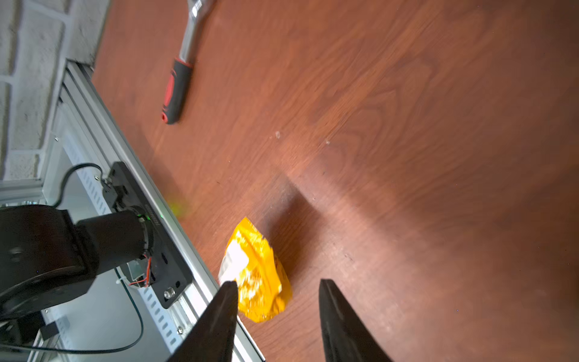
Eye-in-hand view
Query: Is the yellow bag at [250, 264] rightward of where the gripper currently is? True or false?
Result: false
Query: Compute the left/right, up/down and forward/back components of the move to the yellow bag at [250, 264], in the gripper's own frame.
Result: 0.8 in left, 0.9 in down and 1.4 in forward
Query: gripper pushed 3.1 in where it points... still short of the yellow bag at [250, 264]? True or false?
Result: false
